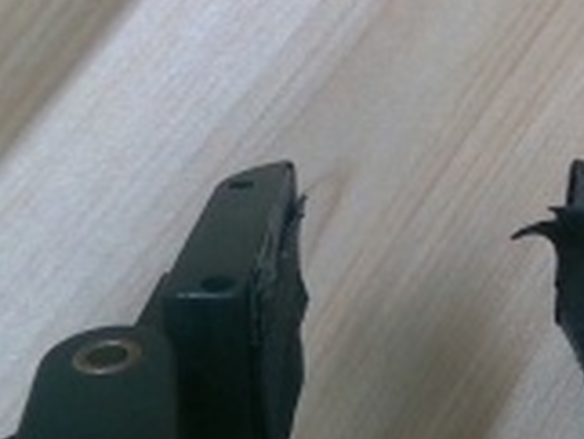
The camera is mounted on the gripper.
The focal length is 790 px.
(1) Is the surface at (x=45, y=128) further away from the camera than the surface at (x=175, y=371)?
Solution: yep
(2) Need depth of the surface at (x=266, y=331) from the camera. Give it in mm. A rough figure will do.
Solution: 84 mm
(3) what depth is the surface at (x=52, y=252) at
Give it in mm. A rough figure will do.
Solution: 133 mm
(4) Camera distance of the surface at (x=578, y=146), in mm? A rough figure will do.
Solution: 130 mm
